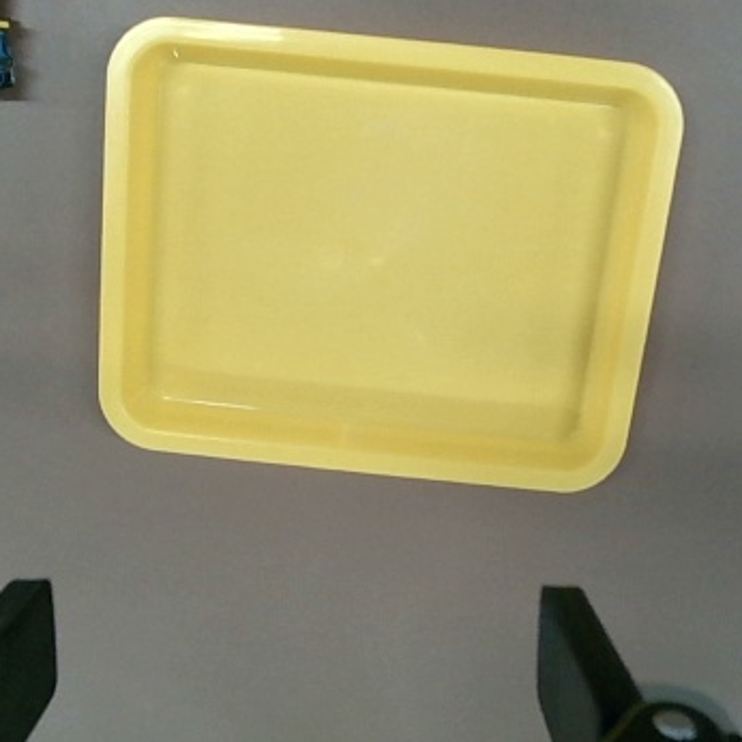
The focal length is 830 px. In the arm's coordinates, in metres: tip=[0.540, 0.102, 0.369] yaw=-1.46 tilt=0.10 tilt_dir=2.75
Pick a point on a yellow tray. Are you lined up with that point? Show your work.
Yellow tray: at (382, 247)
Where the gripper would land: (364, 282)
Error right in the picture ≈ 0.012 m
Error up in the picture ≈ 0.023 m
Picture right, in the arm's axes = (cos(yaw), sin(yaw)) = (cos(-1.46), sin(-1.46)) = (0.111, -0.994)
Picture up, in the arm's axes = (-sin(yaw), cos(yaw)) = (0.994, 0.111)
Move = error right × picture right + error up × picture up = 0.012 × (0.111, -0.994) + 0.023 × (0.994, 0.111) = (0.024, -0.009) m
Goal = tip + move = (0.540, 0.102) + (0.024, -0.009) = (0.564, 0.093) m
Distance to move = √(0.024² + (-0.009)²) = 0.026 m
Lined up (within 0.02 m)? 0.026 ≥ 0.02, so no
